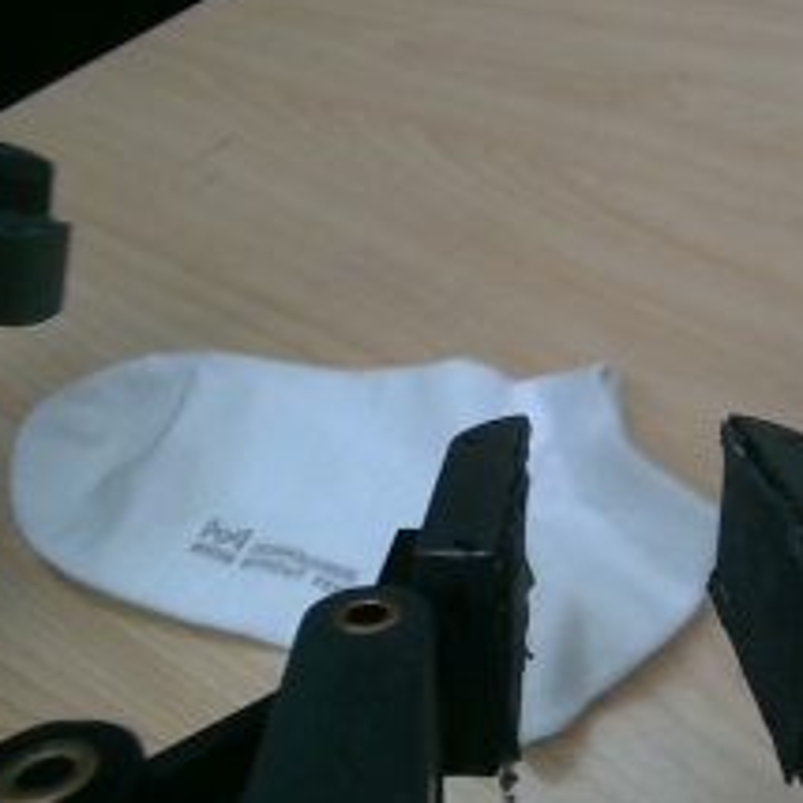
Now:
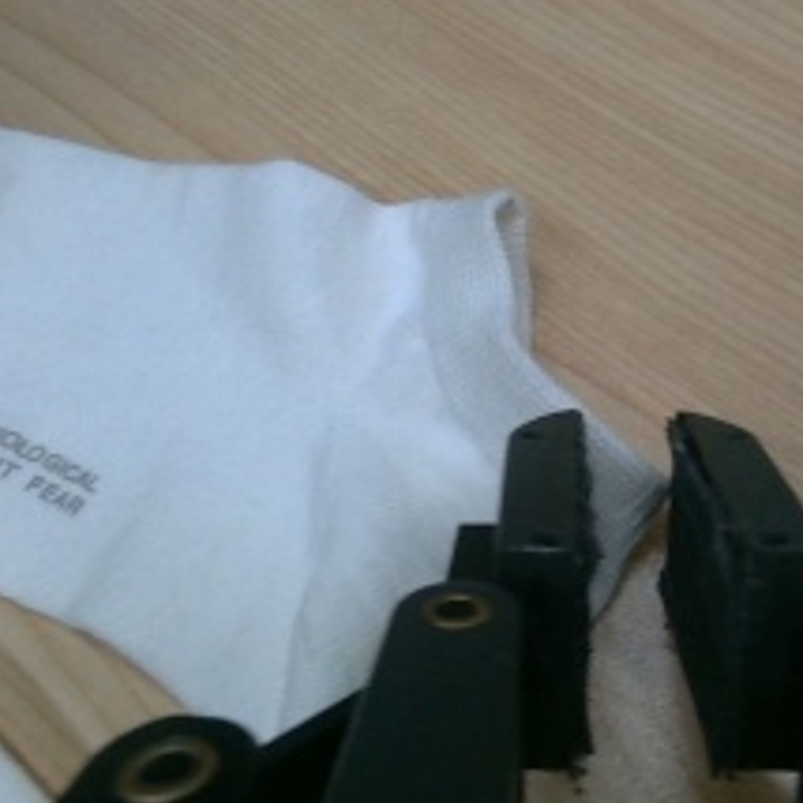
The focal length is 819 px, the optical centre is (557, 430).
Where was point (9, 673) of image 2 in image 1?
hidden
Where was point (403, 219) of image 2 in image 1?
[533, 388]
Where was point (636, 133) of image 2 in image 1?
[670, 319]
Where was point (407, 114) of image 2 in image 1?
[513, 321]
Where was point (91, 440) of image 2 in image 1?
[347, 551]
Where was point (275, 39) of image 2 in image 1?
[412, 279]
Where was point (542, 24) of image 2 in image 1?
[594, 252]
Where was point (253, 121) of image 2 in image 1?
[408, 336]
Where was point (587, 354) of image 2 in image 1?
[662, 464]
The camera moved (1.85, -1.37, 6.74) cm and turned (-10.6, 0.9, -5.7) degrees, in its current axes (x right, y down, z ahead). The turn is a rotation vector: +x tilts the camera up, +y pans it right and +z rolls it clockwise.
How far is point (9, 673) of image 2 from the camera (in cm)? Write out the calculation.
Same point in image 1: hidden, so can't triangulate
Depth ≈ 11.0 cm
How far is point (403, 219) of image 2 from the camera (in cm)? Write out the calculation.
Same point in image 1: (533, 388)
Lens distortion: small
With the camera's turn undone = (533, 388) rotated by (10.6, -0.9, 5.7) degrees = (531, 230)
Disparity in x = 531 - 403 = 128 px
Pixels from centre = 531 - 557 = -26 px
Depth = (focal length · move right - pixels from centre · move ahead) / disparity = (819 · 1.85 - (-26) · 6.74) / 128 = (1515.15 - (-175.24)) / 128 = 1690.39 / 128 = 13.2 cm
